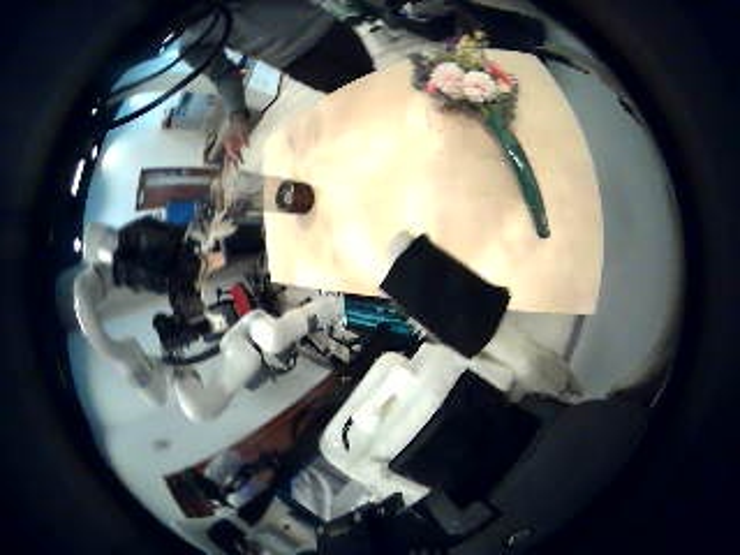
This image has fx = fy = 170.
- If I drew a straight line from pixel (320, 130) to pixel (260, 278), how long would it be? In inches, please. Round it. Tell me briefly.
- Around 94 inches, point to point.
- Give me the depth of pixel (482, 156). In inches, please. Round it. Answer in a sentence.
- I'd estimate 12 inches.
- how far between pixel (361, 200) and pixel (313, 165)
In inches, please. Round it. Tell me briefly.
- Roughly 10 inches.
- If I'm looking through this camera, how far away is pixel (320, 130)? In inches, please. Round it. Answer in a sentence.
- Pixel (320, 130) sits about 20 inches away.
